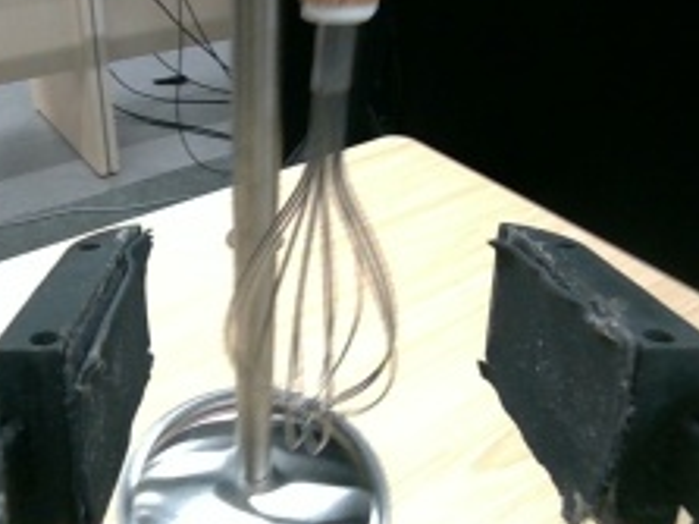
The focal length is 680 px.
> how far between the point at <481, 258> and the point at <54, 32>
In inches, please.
52 in
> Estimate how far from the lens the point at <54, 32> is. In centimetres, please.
149 cm
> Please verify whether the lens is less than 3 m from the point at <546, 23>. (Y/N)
Y
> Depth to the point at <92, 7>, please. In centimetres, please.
150 cm
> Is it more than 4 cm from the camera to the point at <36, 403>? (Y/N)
Y
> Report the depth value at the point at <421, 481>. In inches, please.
16 in
